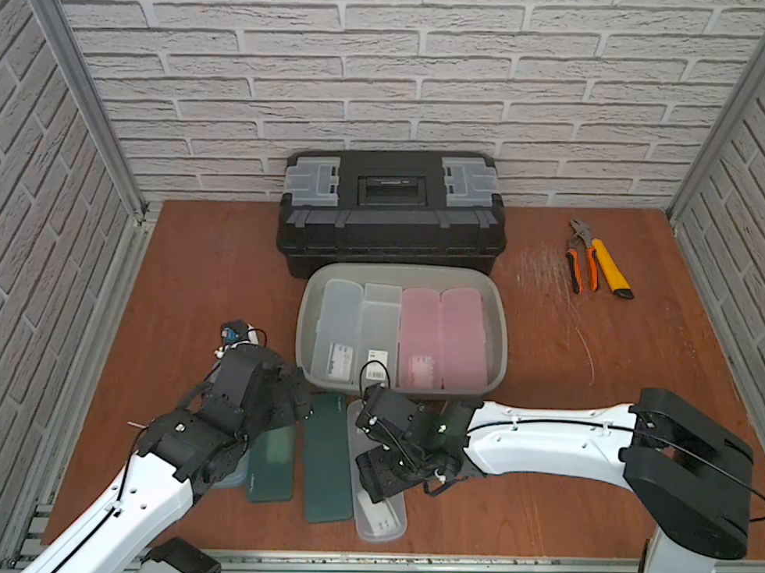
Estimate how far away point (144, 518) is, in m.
0.50
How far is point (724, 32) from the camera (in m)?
0.95
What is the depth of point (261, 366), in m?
0.62
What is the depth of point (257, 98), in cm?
106.8
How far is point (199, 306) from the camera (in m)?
1.07
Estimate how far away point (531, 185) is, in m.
1.23
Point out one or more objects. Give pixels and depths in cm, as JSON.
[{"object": "black plastic toolbox", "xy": [347, 207], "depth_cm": 98.7}, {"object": "yellow utility knife", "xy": [620, 287], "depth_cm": 109.1}, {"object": "orange handled pliers", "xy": [583, 235], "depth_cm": 118.4}]
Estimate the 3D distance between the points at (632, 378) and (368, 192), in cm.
56.6
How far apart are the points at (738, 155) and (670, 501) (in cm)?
86.1
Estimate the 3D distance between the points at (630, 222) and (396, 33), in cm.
64.9
